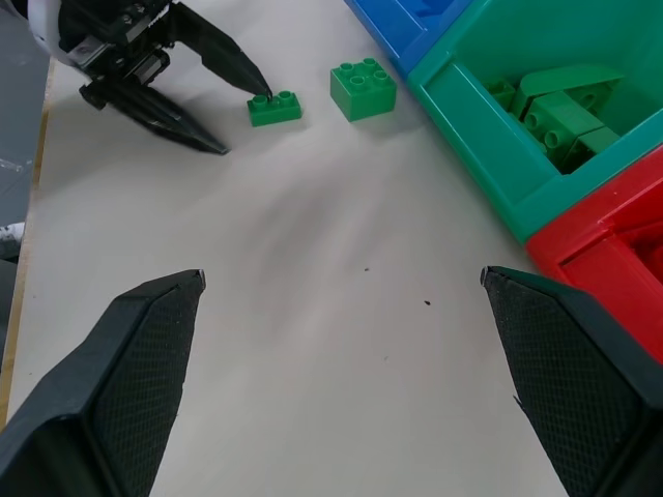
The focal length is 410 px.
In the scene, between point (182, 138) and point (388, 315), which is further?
point (182, 138)

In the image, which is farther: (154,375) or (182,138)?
(182,138)

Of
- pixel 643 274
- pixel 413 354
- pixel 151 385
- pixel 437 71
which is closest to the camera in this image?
pixel 151 385

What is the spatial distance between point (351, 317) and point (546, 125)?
0.478 feet

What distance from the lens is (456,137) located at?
210 mm

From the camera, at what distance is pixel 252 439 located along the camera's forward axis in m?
0.16

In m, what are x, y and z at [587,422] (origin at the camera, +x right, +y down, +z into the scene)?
(0.042, 0.028, 0.065)

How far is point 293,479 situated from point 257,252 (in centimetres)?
10.6

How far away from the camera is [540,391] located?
0.08m

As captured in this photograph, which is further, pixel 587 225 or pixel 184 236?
pixel 184 236

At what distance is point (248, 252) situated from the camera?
0.687ft

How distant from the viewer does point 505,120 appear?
188mm

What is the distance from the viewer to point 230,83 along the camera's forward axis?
0.27 m

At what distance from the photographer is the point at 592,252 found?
156 millimetres

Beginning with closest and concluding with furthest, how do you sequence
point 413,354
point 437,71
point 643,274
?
point 643,274 → point 413,354 → point 437,71

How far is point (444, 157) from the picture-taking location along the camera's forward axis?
0.25 m

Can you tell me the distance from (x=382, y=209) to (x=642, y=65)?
0.20 metres

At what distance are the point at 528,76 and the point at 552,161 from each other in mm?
55

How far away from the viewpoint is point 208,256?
20.8 centimetres

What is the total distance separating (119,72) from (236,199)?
97 mm

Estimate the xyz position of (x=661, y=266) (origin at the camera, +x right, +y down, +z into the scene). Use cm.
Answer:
(13.3, 0.7, 16.0)

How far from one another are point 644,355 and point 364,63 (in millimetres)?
241

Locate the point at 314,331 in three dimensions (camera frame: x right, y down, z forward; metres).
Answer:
(-0.005, 0.037, 0.183)
